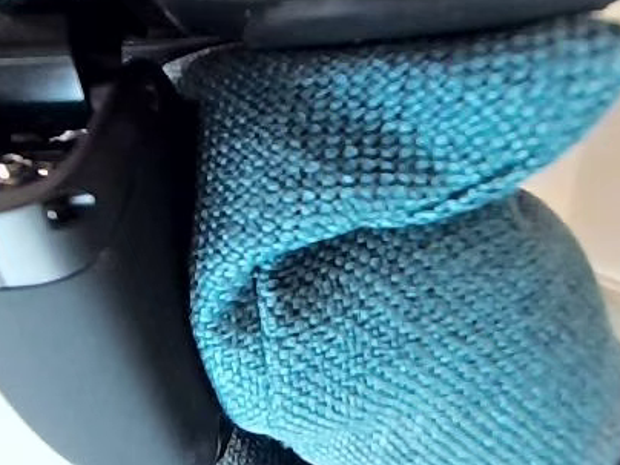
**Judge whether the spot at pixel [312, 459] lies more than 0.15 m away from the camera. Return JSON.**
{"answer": false}

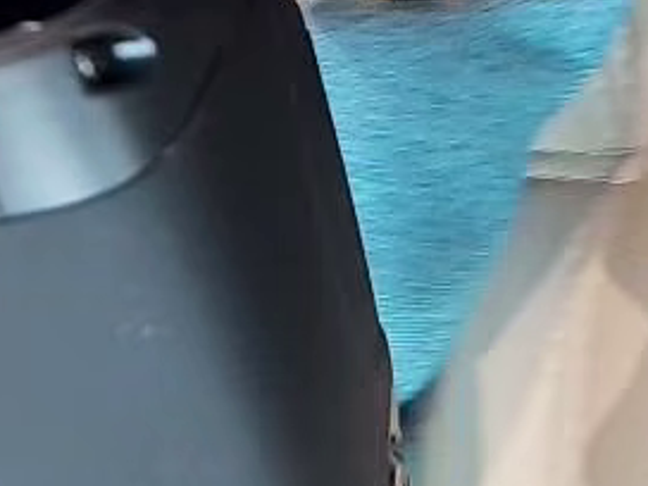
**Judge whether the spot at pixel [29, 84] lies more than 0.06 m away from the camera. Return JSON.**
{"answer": false}

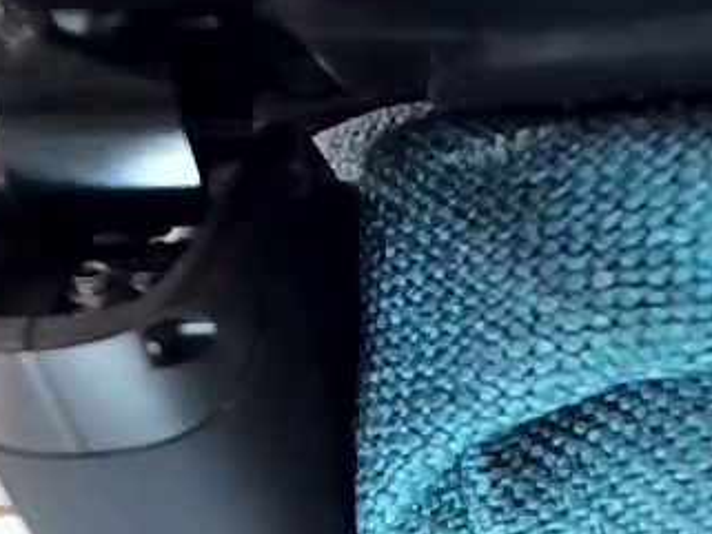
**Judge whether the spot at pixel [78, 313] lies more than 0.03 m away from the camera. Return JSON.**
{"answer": true}

